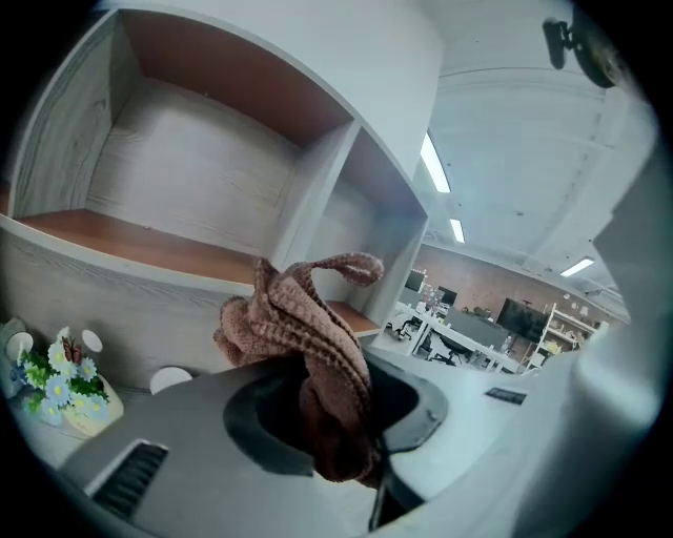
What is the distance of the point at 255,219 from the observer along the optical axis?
0.761 feet

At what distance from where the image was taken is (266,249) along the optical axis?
0.226 metres

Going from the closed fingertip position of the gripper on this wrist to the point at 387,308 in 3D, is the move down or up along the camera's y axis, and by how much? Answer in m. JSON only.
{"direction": "down", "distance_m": 0.035}

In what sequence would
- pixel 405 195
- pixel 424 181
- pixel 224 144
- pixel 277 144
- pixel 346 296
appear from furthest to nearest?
pixel 424 181
pixel 346 296
pixel 405 195
pixel 277 144
pixel 224 144

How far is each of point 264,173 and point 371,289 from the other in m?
0.327

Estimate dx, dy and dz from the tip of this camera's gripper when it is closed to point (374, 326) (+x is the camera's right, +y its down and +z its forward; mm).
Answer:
(77, 75, 225)

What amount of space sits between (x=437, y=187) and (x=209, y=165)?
100.63 inches

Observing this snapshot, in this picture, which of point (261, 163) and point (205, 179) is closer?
point (205, 179)

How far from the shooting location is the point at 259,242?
248mm

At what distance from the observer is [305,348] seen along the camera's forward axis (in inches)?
2.60

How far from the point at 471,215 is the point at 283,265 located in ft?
13.489

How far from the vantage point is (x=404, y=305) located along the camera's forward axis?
7.342 ft

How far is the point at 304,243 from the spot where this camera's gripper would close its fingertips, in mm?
99

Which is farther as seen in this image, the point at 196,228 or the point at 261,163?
the point at 261,163

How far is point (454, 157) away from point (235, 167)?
270.2 cm

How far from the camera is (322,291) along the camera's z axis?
37.3 centimetres

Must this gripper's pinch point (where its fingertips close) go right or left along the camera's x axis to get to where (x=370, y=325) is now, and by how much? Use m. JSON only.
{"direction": "right", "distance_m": 0.067}

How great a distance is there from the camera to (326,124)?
158 millimetres

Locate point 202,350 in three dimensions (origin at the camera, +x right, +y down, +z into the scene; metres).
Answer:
(-0.255, 0.156, 0.229)

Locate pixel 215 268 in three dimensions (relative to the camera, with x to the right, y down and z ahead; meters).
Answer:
(-0.120, 0.000, 0.135)

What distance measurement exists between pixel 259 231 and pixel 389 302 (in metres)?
0.296

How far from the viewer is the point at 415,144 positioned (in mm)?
425

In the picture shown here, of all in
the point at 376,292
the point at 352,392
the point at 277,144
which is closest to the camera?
the point at 352,392

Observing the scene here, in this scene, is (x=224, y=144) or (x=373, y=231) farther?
(x=373, y=231)

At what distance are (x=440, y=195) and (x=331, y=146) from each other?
3561mm

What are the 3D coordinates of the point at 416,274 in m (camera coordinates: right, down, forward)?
(1.257, 0.095, 2.328)

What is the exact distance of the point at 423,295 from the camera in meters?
2.270
